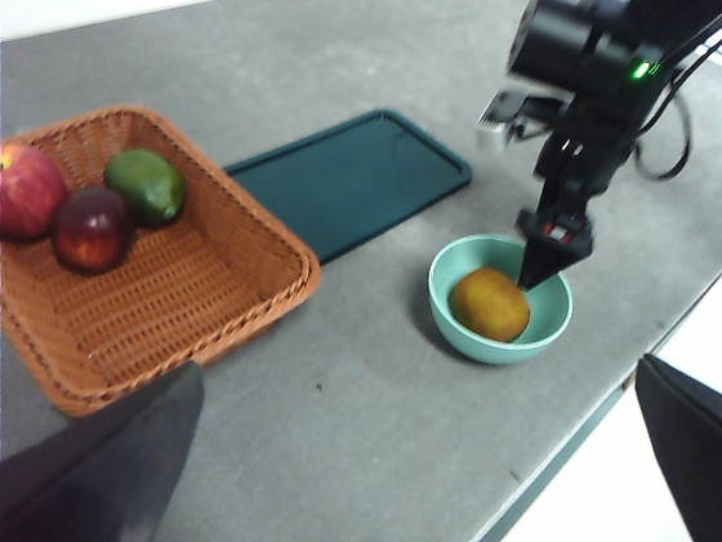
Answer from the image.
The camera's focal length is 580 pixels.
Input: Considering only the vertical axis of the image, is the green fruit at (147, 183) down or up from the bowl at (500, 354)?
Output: Up
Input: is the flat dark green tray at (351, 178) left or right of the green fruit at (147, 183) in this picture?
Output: Right
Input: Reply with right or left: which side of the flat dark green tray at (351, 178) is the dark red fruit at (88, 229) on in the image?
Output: Left
